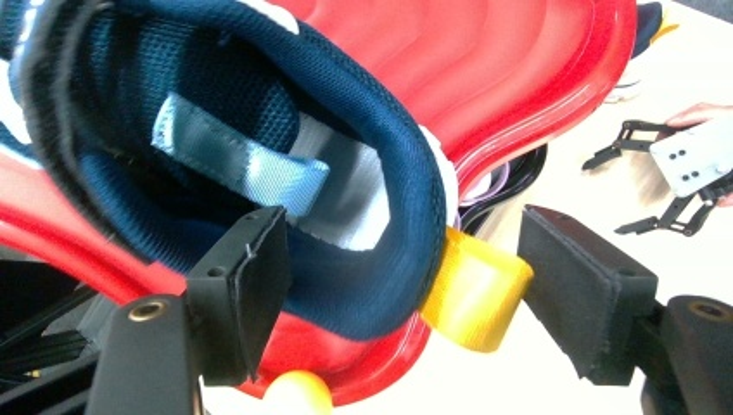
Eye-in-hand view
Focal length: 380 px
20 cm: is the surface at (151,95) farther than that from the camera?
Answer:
No.
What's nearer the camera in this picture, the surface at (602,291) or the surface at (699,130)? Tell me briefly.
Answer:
The surface at (602,291), I think.
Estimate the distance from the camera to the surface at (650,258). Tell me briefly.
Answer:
Around 43.0 cm.
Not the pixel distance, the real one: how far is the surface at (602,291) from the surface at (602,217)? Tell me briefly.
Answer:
Close to 44.9 cm.
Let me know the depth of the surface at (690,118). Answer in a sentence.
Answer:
It's about 35.4 cm away.
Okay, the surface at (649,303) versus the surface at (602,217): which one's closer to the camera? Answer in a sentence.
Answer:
It's the surface at (649,303).
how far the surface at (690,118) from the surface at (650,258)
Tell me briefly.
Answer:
16.4 cm
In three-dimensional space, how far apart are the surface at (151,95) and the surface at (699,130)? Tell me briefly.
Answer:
Roughly 41.0 cm in a straight line.
